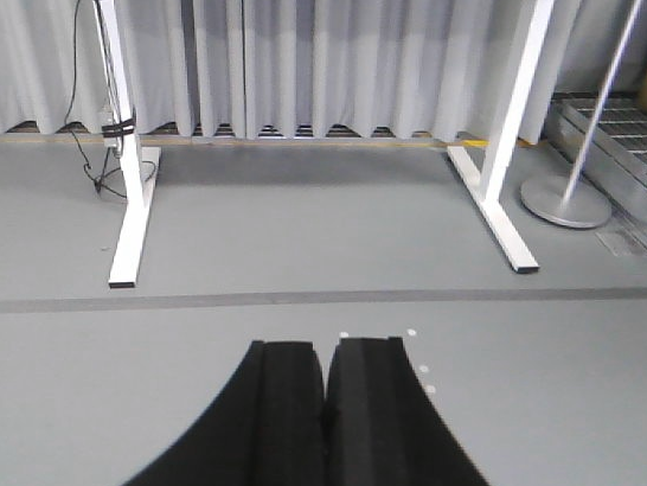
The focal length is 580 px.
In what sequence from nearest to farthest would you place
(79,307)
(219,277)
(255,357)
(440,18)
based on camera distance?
1. (255,357)
2. (79,307)
3. (219,277)
4. (440,18)

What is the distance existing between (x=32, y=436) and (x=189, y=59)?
1.24 m

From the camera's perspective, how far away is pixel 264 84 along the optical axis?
77.68 inches

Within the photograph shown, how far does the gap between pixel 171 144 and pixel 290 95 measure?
0.46m

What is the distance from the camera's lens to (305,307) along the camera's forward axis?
1.42 meters

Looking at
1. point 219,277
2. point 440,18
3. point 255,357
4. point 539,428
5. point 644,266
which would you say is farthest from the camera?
point 440,18

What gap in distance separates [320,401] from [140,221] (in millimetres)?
1593

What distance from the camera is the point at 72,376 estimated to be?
4.008 ft

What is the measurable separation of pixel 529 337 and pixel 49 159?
1.55m

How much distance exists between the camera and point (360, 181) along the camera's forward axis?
1.91 meters

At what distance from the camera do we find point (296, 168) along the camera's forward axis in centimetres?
195.8

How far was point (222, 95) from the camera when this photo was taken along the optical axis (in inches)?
77.89

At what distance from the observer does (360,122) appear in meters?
2.07

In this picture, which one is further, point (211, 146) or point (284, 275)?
point (211, 146)

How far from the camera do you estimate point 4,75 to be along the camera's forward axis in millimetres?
1886

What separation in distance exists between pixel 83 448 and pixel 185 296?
433 millimetres

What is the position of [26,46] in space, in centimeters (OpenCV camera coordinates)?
(-91.5, -60.6, 179.9)

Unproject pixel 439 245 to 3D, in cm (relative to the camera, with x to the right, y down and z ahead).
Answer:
(32.9, 0.8, 165.6)

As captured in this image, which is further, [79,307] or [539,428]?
[79,307]

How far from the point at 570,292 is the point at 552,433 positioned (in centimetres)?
46.7

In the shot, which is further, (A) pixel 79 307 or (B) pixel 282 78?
(B) pixel 282 78

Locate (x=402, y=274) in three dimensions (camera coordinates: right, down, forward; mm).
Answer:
(209, 83, 1544)

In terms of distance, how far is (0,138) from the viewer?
198.0 cm
